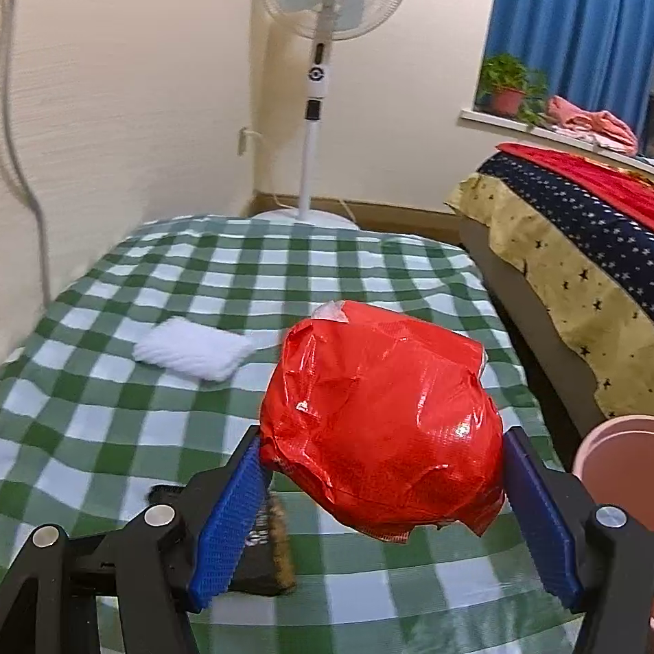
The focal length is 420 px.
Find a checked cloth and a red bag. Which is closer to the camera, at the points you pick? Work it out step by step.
Checked cloth: at (431, 650), depth ≈ 16.2 cm
Red bag: at (381, 421), depth ≈ 10.8 cm
Depths: 10.8 < 16.2
Closer: red bag
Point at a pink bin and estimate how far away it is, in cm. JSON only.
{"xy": [652, 466], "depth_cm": 36.4}
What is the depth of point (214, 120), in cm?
84.7
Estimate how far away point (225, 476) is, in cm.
8.8
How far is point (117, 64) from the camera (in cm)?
36.8
